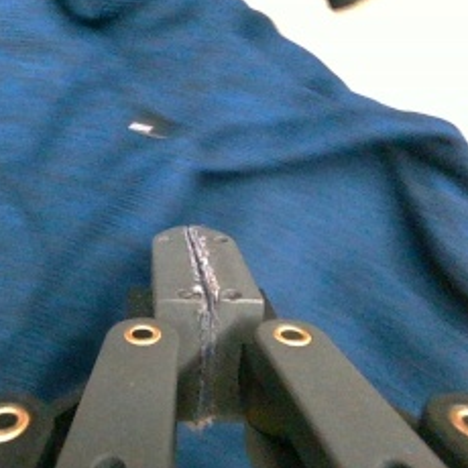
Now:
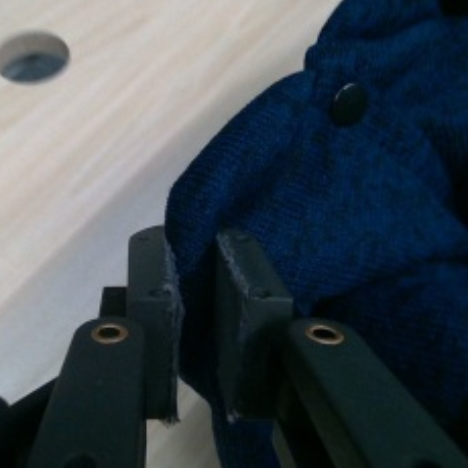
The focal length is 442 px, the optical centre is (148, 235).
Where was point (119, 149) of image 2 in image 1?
out of view
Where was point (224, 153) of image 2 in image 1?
moved
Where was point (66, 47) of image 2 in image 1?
out of view
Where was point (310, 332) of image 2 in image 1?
on the gripper
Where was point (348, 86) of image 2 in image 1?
out of view
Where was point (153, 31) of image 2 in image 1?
out of view
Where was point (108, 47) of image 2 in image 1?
out of view
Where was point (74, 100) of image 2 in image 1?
out of view
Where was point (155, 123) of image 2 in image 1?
out of view
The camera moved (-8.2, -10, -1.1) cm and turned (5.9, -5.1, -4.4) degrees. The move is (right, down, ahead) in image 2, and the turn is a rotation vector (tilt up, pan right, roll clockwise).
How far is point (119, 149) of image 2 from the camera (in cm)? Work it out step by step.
Same point in image 1: out of view, so can't triangulate
Depth ~ 25.6 cm
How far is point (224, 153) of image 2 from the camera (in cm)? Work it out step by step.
Same point in image 1: it moved, so can't triangulate
Depth ~ 10.5 cm
